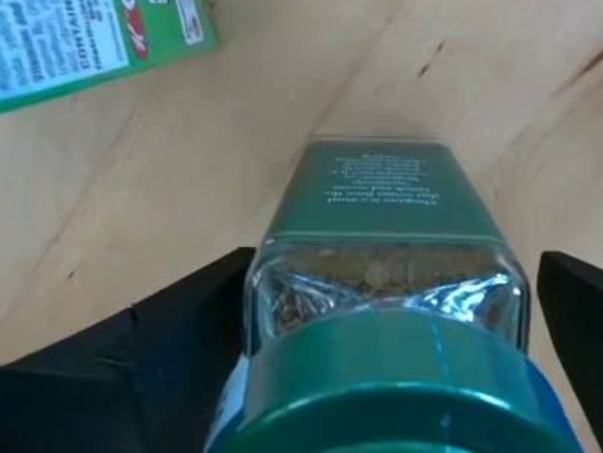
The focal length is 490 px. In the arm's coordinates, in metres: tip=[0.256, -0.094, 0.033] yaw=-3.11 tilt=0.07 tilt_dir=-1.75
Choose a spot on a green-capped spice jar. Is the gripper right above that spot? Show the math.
Green-capped spice jar: at (385, 285)
Where the gripper would land: (382, 205)
Offset right in the image ≈ -0.006 m
Offset up in the image ≈ 0.014 m (measured in the arm's xy plane; from this camera angle, the point appears below the landing spot)
Image right, in the arm's axes = (cos(yaw), sin(yaw)) = (cos(-3.11), sin(-3.11)) = (-1.000, -0.032)
Image up, in the arm's axes = (-sin(yaw), cos(yaw)) = (0.032, -1.000)
Move = offset right · image right + offset up · image up = -0.006 · (-1.000, -0.032) + 0.014 · (0.032, -1.000) = (0.006, -0.014) m
New position = tip + move = (0.256, -0.094) + (0.006, -0.014) = (0.262, -0.108) m
Length of the move = √(0.006² + (-0.014)²) = 0.015 m
Lined up (within 0.02 m)? 0.015 < 0.02, so yes
